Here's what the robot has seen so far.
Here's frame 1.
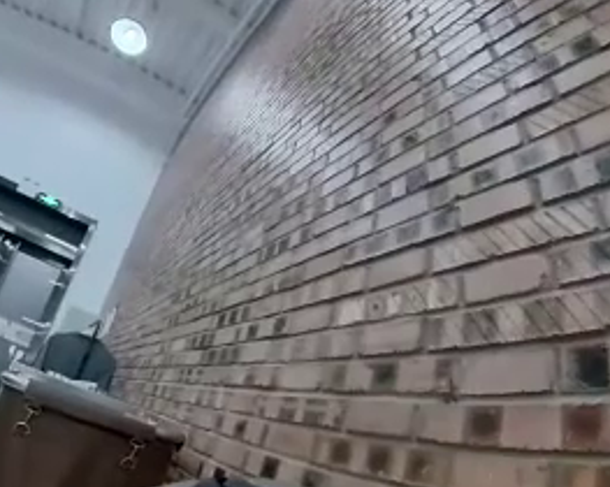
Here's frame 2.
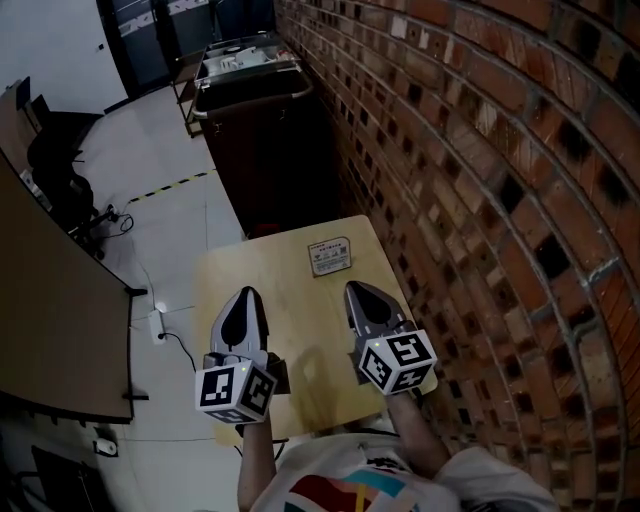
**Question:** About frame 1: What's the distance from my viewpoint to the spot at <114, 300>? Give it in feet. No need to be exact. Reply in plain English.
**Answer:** Roughly 10 ft.

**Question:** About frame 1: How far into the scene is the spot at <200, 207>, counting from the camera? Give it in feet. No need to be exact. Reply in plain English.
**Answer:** 6 ft from the camera.

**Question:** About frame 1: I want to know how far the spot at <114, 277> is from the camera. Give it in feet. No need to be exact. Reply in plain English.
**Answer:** It's about 13 ft away.

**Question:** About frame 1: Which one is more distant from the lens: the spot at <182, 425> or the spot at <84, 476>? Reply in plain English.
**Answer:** That would be the spot at <182, 425>.

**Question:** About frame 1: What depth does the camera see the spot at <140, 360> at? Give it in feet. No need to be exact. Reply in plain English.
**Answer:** 5 ft or so.

